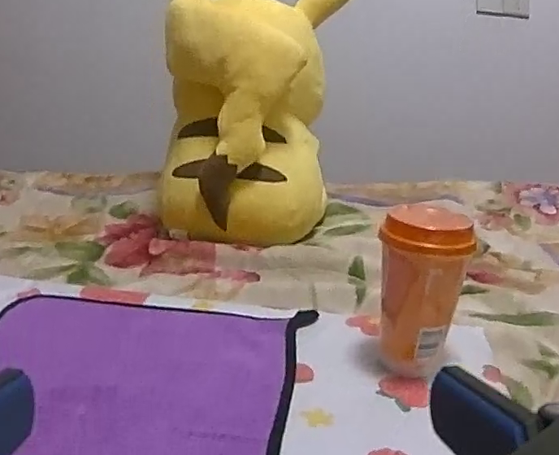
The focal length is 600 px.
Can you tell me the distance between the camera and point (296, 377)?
0.494 m

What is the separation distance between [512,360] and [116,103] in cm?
159.8

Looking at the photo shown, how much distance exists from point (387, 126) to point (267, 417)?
4.877 ft

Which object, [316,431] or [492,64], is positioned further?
[492,64]

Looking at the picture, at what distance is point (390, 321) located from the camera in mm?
498

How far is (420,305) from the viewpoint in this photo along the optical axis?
475 millimetres

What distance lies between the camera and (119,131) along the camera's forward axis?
188.5 centimetres

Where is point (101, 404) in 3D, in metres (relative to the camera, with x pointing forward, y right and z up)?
(0.427, -0.133, -0.134)

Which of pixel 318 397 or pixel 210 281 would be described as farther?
pixel 210 281

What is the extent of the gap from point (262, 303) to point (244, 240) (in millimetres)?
162

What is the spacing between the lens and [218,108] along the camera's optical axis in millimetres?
819

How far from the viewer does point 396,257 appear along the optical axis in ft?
1.560

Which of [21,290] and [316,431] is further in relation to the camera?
[21,290]

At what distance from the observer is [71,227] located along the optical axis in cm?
90.4

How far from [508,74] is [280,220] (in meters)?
1.223

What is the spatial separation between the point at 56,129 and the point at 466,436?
1984 millimetres

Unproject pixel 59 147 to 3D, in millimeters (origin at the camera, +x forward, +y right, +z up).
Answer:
(1919, -736, 270)

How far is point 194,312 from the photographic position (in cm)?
58.9

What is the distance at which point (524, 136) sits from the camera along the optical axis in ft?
5.800

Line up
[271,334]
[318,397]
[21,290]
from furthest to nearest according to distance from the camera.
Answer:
[21,290], [271,334], [318,397]

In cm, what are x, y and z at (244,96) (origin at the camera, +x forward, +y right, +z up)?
(76.2, -4.4, 16.8)

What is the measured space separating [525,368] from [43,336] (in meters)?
0.455

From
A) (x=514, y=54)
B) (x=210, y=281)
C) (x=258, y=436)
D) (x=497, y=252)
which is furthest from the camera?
(x=514, y=54)
